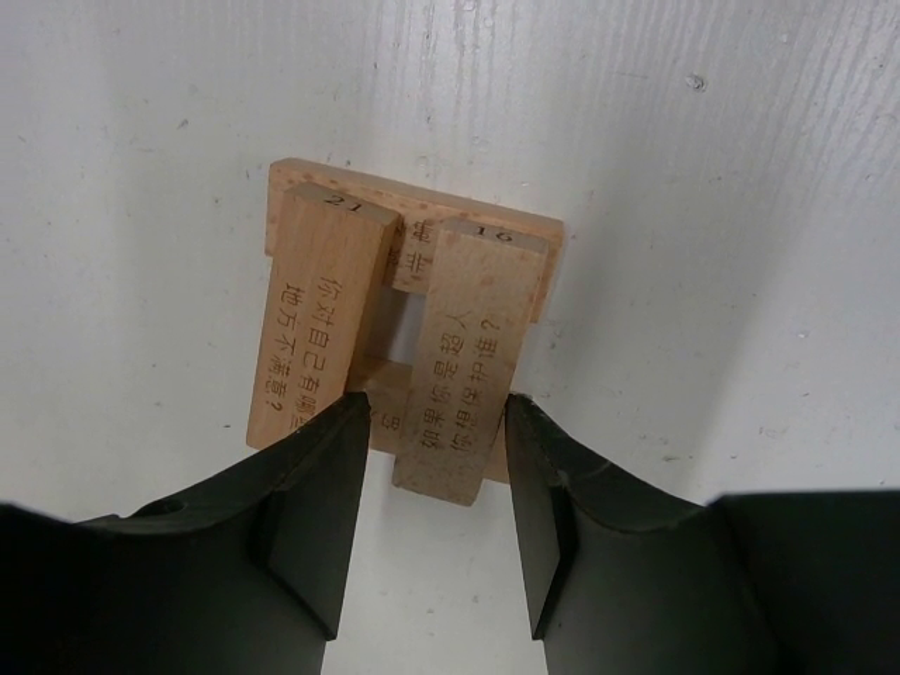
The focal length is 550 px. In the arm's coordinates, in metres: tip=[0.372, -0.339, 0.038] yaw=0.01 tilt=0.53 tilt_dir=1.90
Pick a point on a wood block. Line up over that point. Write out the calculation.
Wood block: pixel (335, 235)
Going straight down, the gripper lands at: (432, 405)
Offset right in the image ≈ -0.019 m
Offset up in the image ≈ 0.047 m
Image right, in the arm's axes = (cos(yaw), sin(yaw)) = (cos(0.01), sin(0.01)) = (1.000, 0.010)
Image up, in the arm's axes = (-sin(yaw), cos(yaw)) = (-0.010, 1.000)
Move = offset right × image right + offset up × image up = -0.019 × (1.000, 0.010) + 0.047 × (-0.010, 1.000) = (-0.019, 0.047) m
Goal = tip + move = (0.372, -0.339) + (-0.019, 0.047) = (0.353, -0.292) m
Length of the move = √((-0.019)² + 0.047²) = 0.051 m
Lined up already (within 0.02 m)? 0.051 ≥ 0.02, so no
